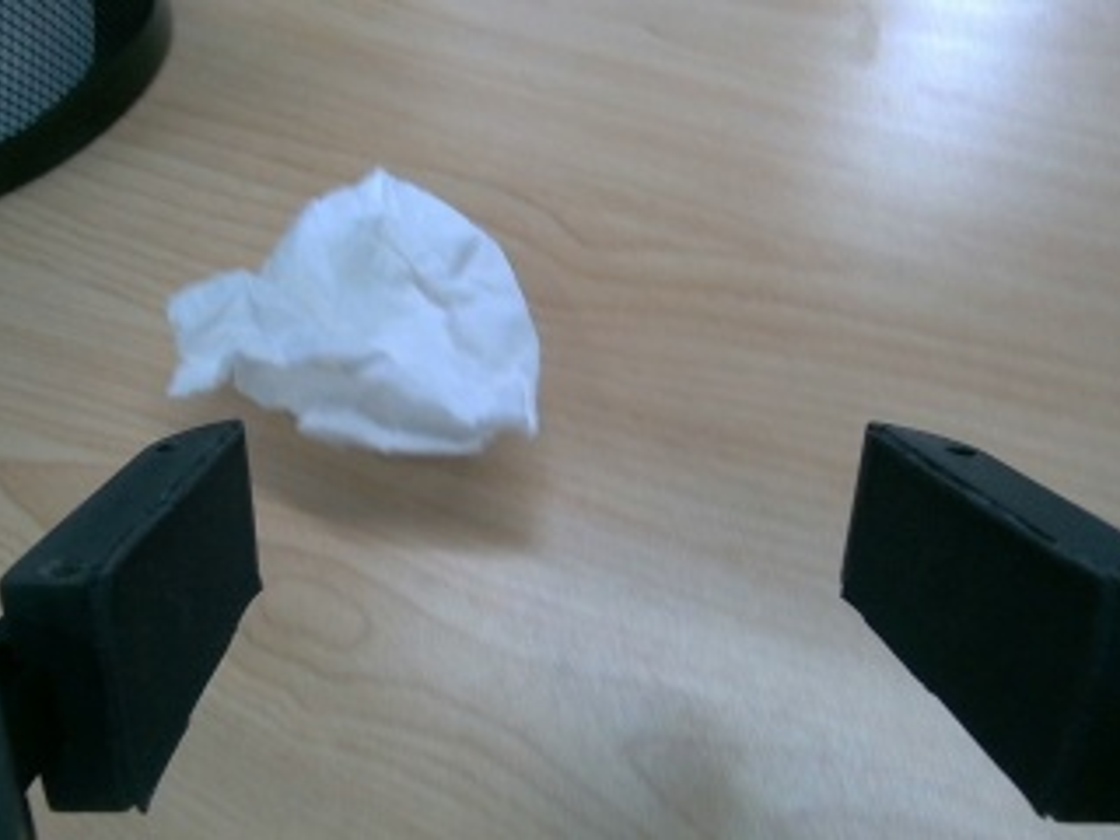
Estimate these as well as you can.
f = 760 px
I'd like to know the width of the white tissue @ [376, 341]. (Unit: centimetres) I'd say 7.6 centimetres.
